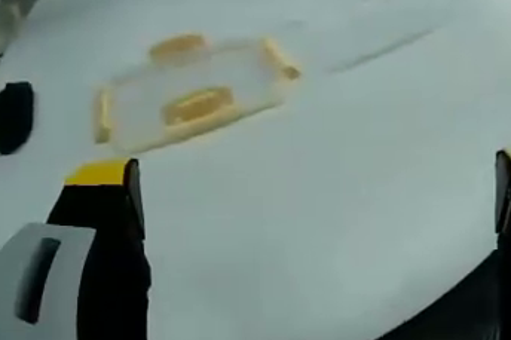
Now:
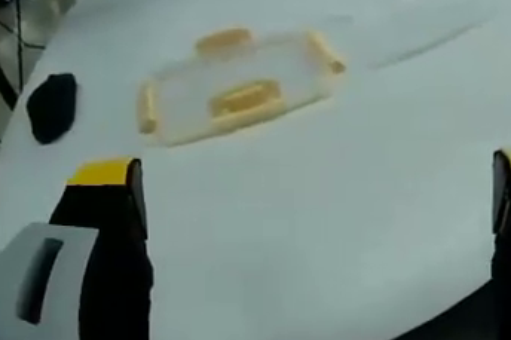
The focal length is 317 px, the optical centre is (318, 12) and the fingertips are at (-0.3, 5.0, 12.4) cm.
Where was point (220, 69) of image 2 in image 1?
[174, 75]
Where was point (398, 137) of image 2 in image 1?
[355, 142]
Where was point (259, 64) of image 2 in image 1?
[212, 70]
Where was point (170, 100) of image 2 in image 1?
[125, 107]
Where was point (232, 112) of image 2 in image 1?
[185, 120]
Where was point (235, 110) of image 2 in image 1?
[188, 118]
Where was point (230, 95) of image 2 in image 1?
[183, 103]
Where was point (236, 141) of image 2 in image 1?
[191, 149]
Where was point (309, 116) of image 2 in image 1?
[264, 122]
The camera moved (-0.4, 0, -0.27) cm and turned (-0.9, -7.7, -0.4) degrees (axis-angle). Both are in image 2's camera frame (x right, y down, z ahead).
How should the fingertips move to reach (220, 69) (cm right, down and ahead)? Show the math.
In image 1: (174, 75)
Lens distortion: too large to triangulate
Depth ≈ 32.0 cm
Right of the camera ≈ -10.3 cm
Down from the camera ≈ 6.0 cm
From the fingertips = (right, down, depth) − fingertips = (-10.3, 6.0, 32.0) − (-0.3, 5.0, 12.4) = (-10.0, 1.0, 19.6) cm
Between the fingers? no
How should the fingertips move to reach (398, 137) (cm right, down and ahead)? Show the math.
In image 1: (355, 142)
Lens distortion: too large to triangulate
Depth ≈ 22.9 cm
Right of the camera ≈ 6.3 cm
Down from the camera ≈ 9.8 cm
From the fingertips = (right, down, depth) − fingertips = (6.3, 9.8, 22.9) − (-0.3, 5.0, 12.4) = (6.6, 4.8, 10.5) cm
Between the fingers? no
